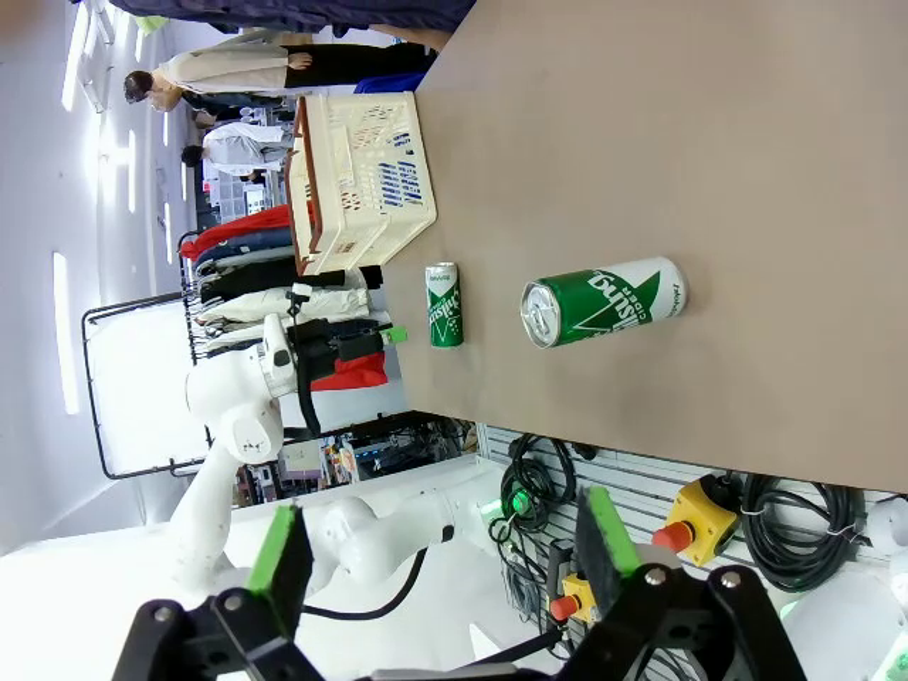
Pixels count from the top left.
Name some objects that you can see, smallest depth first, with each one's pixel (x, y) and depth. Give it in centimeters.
1. green and white can: [583, 304]; 35.1 cm
2. coiled black cable: [792, 565]; 41.8 cm
3. yellow emergency stop box: [711, 524]; 50.8 cm
4. green and white can: [443, 283]; 79.3 cm
5. cream plastic basket: [359, 189]; 80.0 cm
6. yellow emergency stop box: [572, 585]; 81.4 cm
7. coiled black cable: [528, 475]; 98.9 cm
8. red garment: [277, 217]; 213.0 cm
9. black clothes rack: [189, 294]; 214.0 cm

